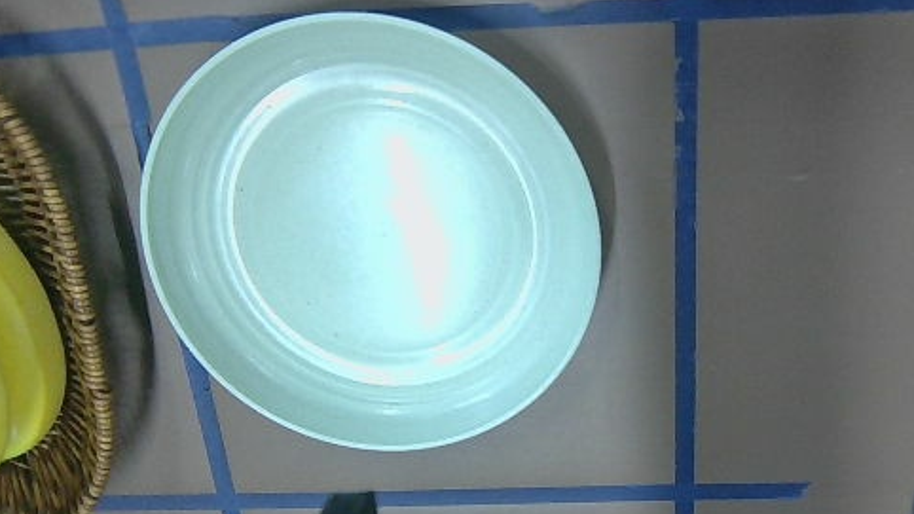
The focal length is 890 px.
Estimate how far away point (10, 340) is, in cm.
37.6
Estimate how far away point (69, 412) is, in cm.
42.3
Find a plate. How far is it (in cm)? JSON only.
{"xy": [368, 213], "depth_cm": 39.1}
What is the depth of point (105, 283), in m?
0.415
